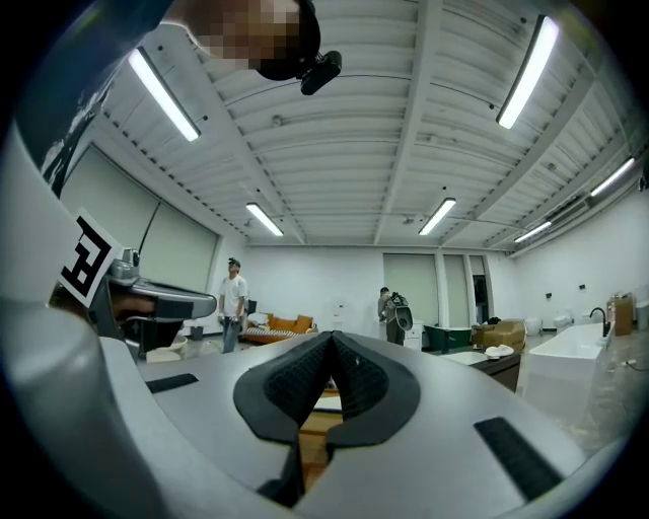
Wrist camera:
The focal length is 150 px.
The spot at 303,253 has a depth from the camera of 409 cm.
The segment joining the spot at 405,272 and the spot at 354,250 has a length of 143 cm.
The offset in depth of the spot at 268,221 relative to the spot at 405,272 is -117 cm.
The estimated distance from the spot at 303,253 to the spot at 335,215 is 155 cm.
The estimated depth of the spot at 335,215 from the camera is 301 cm.
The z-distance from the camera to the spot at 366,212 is 282 cm.
